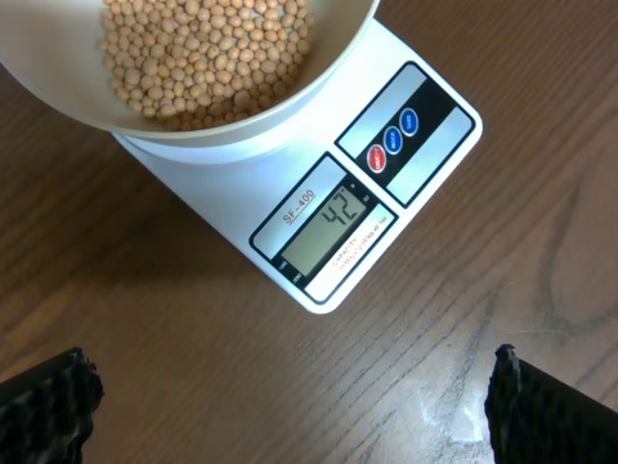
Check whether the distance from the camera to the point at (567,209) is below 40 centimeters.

Yes.

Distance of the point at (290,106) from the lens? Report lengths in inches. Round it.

6 inches.

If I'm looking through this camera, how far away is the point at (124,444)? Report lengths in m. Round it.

0.24 meters.

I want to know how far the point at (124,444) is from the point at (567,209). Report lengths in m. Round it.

0.30 meters.

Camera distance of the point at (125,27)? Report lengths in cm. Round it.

22 centimeters.

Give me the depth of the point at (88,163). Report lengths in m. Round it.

0.25 meters.

